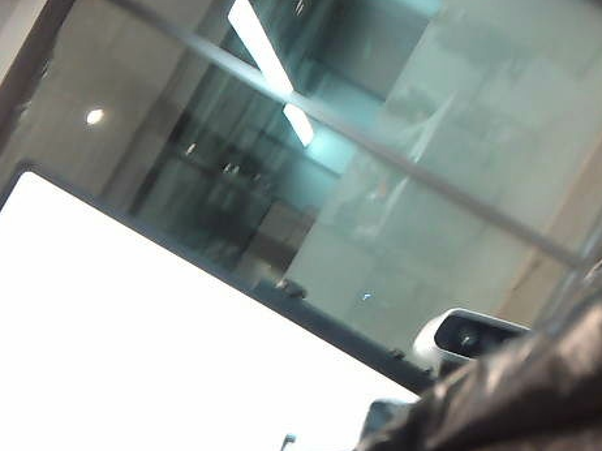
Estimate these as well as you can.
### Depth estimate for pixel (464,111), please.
It's roughly 2.5 m from the lens.

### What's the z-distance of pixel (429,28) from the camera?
That's 2.5 m.

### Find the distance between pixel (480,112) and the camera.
Approximately 2.5 m.

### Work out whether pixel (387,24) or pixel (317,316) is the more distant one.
Pixel (387,24) is the more distant one.

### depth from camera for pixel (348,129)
I'd say 2.6 m.

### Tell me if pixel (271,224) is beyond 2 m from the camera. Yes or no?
yes

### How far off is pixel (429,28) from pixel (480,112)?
About 0.4 m apart.

